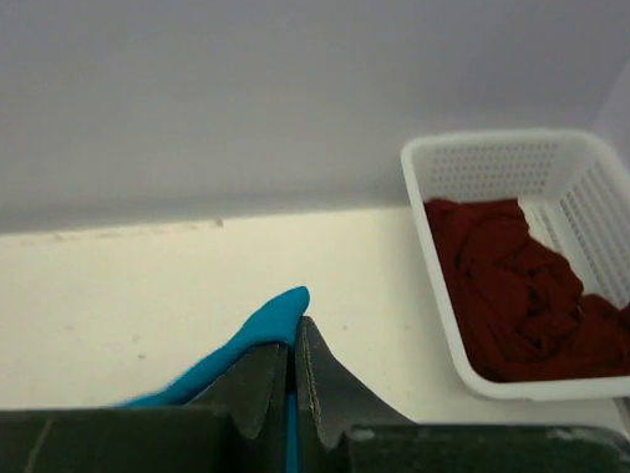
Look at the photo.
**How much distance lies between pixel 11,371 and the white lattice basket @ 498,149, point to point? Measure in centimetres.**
66.6 centimetres

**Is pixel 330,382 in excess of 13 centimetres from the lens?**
no

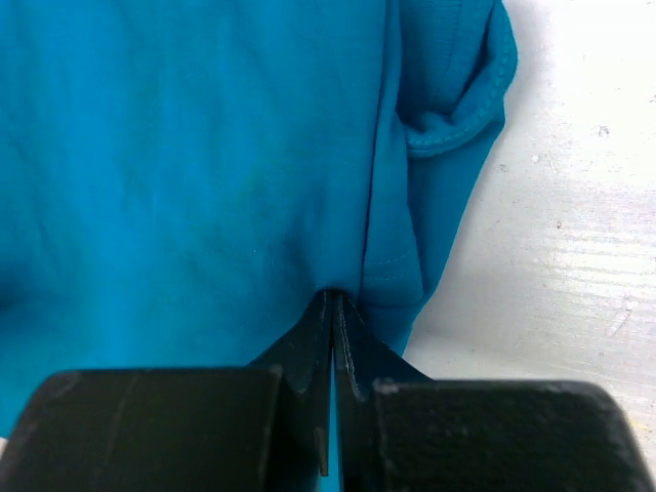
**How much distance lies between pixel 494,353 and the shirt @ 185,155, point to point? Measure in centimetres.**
12.7 centimetres

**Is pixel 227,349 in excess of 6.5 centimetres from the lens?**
yes

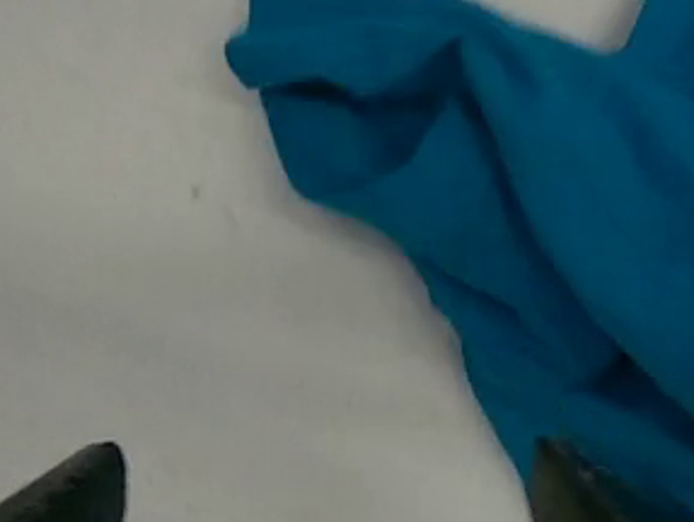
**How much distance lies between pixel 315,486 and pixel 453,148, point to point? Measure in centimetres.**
10.8 centimetres

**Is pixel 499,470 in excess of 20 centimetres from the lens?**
yes

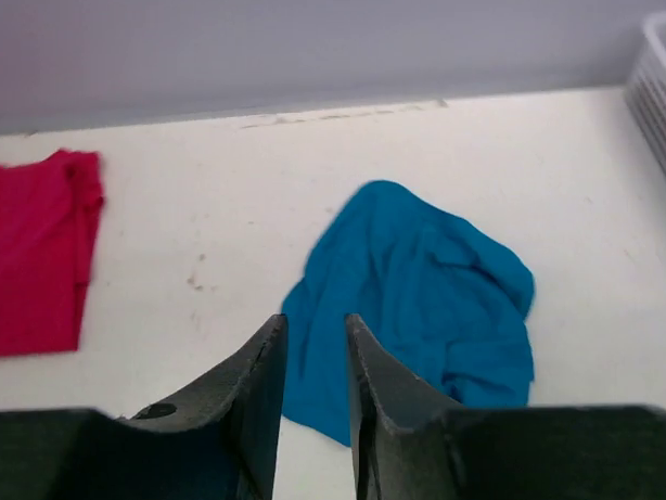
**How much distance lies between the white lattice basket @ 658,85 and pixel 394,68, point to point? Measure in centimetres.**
34.6 centimetres

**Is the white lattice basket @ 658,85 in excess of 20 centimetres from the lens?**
yes

